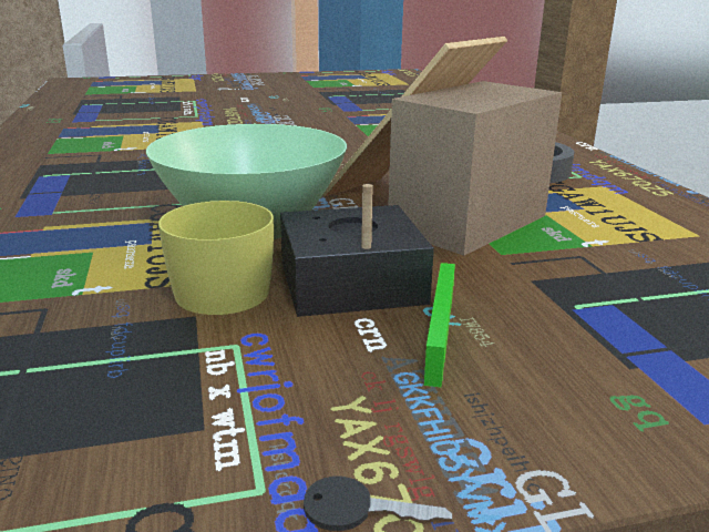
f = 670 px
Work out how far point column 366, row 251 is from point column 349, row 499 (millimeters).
176
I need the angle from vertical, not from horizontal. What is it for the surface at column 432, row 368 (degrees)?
0
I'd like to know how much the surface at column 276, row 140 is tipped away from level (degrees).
65
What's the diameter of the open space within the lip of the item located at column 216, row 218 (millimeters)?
70
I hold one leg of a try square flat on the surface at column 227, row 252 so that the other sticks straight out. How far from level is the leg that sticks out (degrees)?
2
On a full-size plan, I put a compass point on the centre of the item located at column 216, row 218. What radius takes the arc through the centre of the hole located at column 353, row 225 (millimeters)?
90
